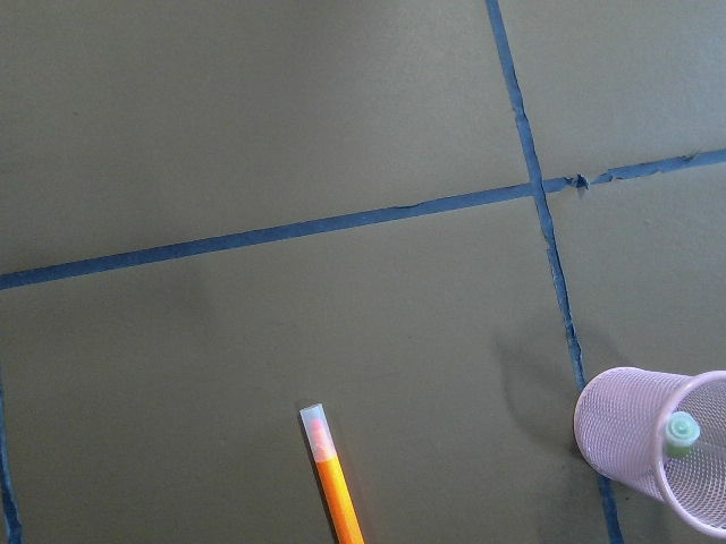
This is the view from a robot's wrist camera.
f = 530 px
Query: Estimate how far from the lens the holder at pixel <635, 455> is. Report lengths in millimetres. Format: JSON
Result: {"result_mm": 315}
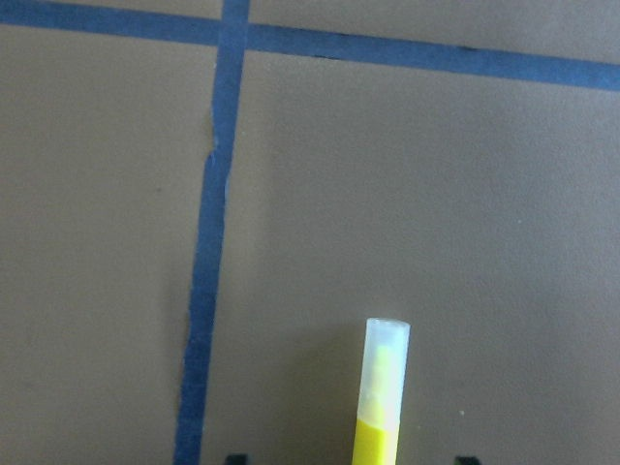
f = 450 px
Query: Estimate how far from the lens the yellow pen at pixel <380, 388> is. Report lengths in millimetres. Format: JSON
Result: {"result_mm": 158}
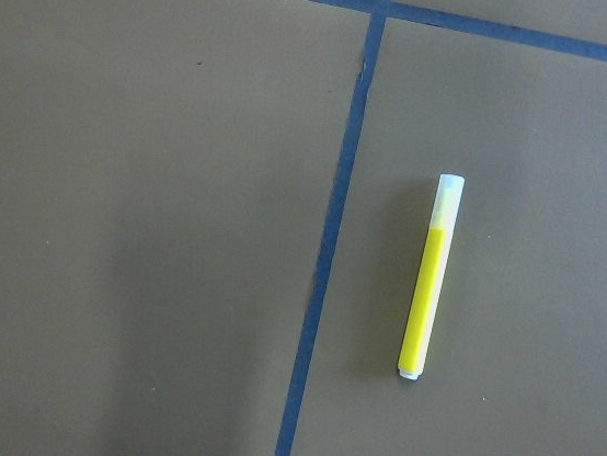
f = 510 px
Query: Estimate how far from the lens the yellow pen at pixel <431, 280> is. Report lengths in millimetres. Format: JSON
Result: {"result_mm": 322}
